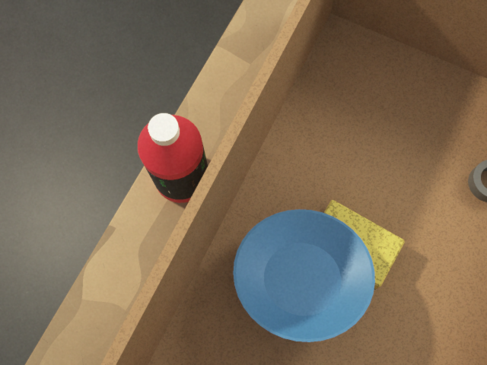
depth at pixel (259, 191) (m):
0.744
distance from pixel (205, 76) to pixel (259, 191) (m):
0.173
straight-line distance the bottle at (173, 156) to the plate at (303, 275) (m):
0.197
camera-to-plate at (303, 275) distance (m):
0.669
the bottle at (173, 156) depth value (m):
0.621
pixel (205, 76) depth from viewpoint (m):
0.794
less depth (pixel (437, 60) vs pixel (105, 217)):
pixel (437, 60)
pixel (302, 174) camera range (m):
0.749
